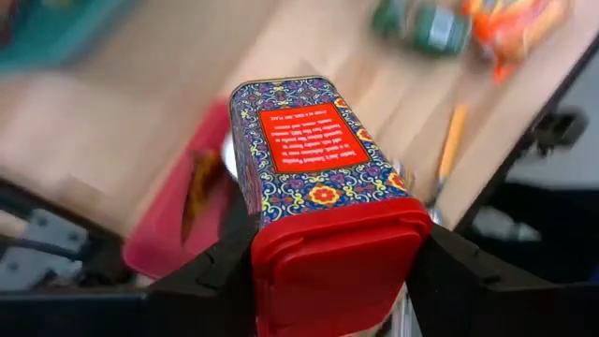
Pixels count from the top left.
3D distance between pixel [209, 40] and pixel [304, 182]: 29 cm
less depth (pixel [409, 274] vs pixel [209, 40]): pixel [409, 274]
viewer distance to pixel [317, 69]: 35 cm
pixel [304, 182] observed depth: 8 cm
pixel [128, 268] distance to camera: 30 cm
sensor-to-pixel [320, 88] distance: 12 cm
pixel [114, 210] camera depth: 33 cm
